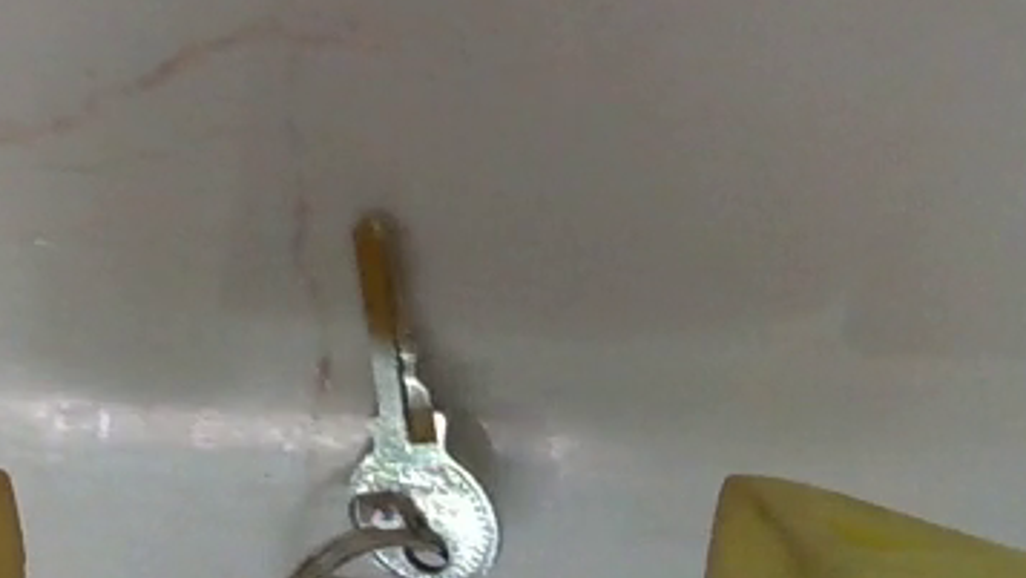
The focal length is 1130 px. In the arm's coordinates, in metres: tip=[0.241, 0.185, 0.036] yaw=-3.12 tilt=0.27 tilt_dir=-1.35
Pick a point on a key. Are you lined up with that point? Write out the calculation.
Key: at (386, 432)
Where the gripper would land: (377, 417)
Error right in the picture ≈ 0.001 m
Error up in the picture ≈ -0.002 m
Picture right, in the arm's axes = (cos(yaw), sin(yaw)) = (cos(-3.12), sin(-3.12)) = (-1.000, -0.022)
Picture up, in the arm's axes = (-sin(yaw), cos(yaw)) = (0.022, -1.000)
Move = error right · picture right + error up · picture up = 0.001 · (-1.000, -0.022) + (-0.002) · (0.022, -1.000) = (-0.001, 0.002) m
Goal = tip + move = (0.241, 0.185) + (-0.001, 0.002) = (0.240, 0.187) m
Distance to move = √((-0.001)² + 0.002²) = 0.002 m
Lined up (within 0.02 m)? 0.002 < 0.02, so yes
